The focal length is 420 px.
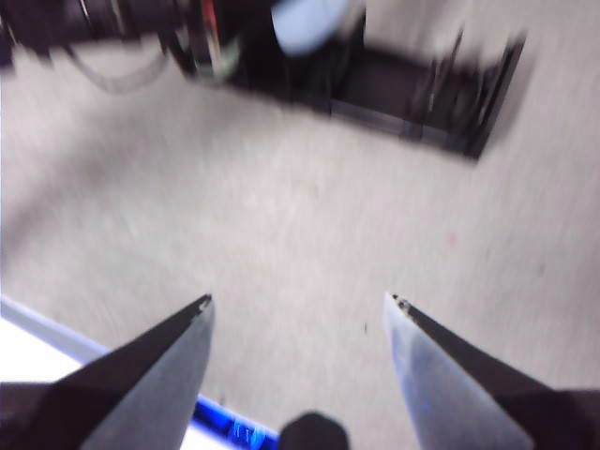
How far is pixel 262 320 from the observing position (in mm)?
452

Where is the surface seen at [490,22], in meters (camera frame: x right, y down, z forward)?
(0.233, -0.257, 0.541)

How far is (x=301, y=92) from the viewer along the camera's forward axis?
52.2 cm

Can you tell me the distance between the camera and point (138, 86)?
585mm

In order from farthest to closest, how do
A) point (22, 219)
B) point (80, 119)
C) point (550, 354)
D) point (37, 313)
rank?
1. point (80, 119)
2. point (22, 219)
3. point (37, 313)
4. point (550, 354)

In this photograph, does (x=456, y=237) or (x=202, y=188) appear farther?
(x=202, y=188)

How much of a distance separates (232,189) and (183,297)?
0.14 m

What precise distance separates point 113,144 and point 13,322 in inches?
9.58

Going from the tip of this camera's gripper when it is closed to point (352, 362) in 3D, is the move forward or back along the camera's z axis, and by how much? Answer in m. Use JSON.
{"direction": "forward", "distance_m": 0.292}

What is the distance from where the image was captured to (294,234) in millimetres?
480

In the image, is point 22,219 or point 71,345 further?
point 22,219

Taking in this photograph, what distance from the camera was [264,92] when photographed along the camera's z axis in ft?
1.78

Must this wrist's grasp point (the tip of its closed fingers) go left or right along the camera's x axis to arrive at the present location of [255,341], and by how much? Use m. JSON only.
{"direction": "left", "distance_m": 0.055}

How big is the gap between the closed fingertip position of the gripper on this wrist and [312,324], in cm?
32.0

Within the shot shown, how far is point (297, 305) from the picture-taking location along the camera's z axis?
45.3 centimetres

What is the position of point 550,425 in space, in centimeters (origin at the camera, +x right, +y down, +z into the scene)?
(3.6, 3.0, 6.3)

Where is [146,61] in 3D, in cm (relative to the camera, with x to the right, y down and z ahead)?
(-22.7, -23.0, 60.1)

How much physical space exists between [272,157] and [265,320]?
0.20m

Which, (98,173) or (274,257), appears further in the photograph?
(98,173)

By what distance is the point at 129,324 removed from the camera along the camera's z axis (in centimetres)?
47.0

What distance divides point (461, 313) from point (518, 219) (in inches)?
4.70

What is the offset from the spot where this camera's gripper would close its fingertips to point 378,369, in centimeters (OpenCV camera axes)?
(7.0, 11.9, 28.6)

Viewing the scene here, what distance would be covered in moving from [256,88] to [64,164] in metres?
0.27

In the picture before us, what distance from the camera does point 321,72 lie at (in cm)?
54.3

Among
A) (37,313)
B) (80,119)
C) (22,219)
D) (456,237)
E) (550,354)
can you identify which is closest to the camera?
(550,354)

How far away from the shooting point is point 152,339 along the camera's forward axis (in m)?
0.10

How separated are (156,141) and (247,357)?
30.1 centimetres
